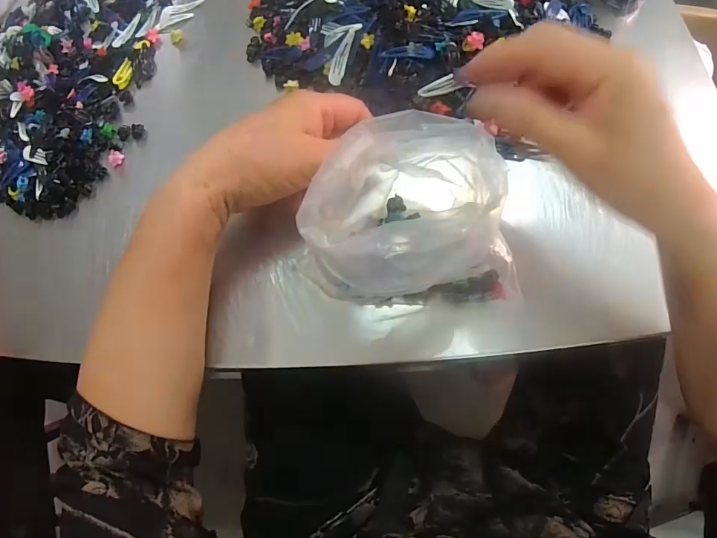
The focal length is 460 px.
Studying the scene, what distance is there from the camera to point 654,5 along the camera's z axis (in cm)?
37.0

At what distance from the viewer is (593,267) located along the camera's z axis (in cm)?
35.4

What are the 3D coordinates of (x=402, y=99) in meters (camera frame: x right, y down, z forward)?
(0.031, -0.130, 0.334)

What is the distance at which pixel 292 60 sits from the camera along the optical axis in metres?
0.363

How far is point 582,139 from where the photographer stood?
0.564 ft

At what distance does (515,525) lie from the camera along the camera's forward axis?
311mm

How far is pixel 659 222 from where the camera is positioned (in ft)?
0.600

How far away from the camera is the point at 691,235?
17.9 centimetres

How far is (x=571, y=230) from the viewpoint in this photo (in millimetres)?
359

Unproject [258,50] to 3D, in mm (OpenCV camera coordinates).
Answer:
(-100, -196, 379)

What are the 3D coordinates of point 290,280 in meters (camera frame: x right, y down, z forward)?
(-0.049, 0.009, 0.323)

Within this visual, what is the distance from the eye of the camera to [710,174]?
0.318 metres
